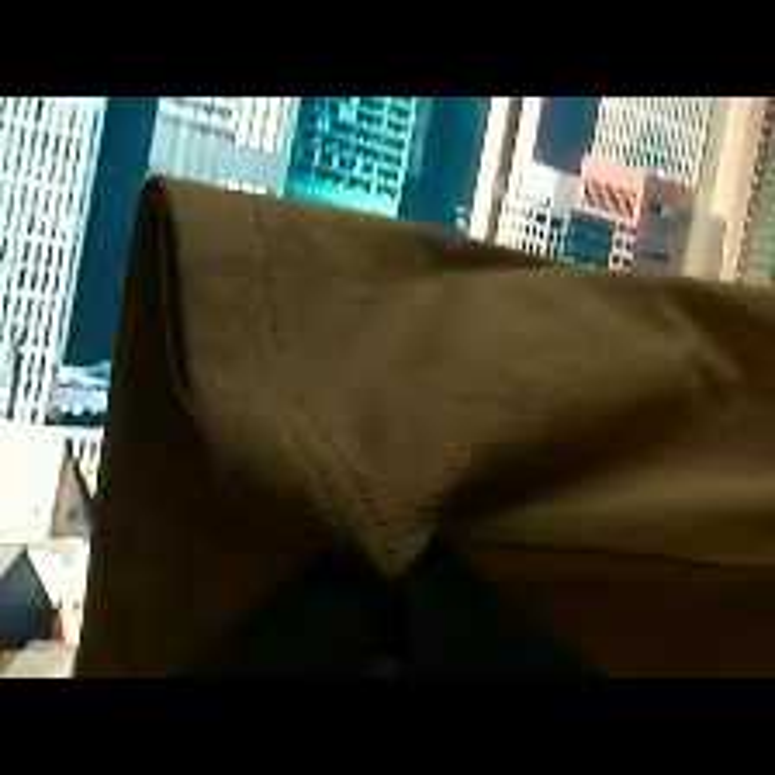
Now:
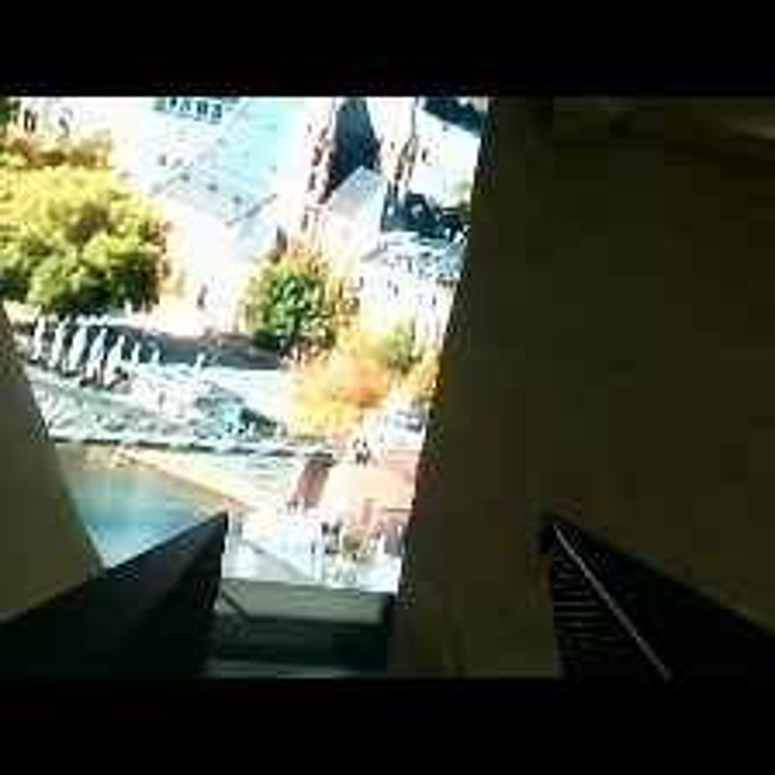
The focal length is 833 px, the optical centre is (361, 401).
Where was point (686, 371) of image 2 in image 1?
out of view
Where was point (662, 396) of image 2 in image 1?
out of view
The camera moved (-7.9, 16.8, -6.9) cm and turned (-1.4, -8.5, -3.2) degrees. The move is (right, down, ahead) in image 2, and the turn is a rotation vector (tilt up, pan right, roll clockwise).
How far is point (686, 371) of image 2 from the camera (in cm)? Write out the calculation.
Same point in image 1: out of view, so can't triangulate
Depth by eye ≈ 33.7 cm
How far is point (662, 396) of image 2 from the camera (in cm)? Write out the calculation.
Same point in image 1: out of view, so can't triangulate
Depth by eye ≈ 33.6 cm
